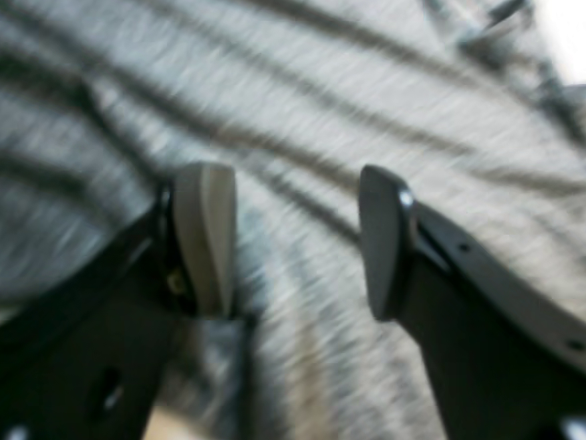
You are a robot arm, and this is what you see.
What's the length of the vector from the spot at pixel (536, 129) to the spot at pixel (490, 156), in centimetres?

Approximately 5.8 cm

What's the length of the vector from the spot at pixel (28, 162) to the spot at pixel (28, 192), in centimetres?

Approximately 1.2 cm

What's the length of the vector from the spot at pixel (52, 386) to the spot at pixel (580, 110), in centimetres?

Approximately 36.5 cm

